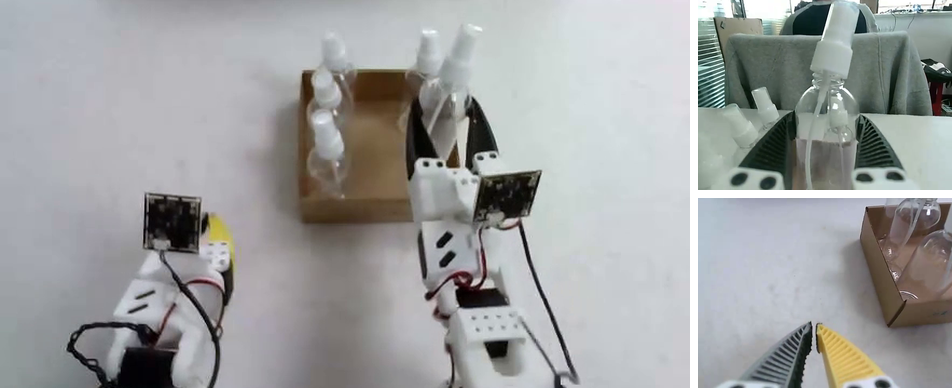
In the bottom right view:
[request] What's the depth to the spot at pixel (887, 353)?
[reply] 17.8 cm
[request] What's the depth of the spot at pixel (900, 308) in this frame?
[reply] 15.8 cm
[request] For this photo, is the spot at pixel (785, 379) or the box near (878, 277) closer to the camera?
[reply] The spot at pixel (785, 379)
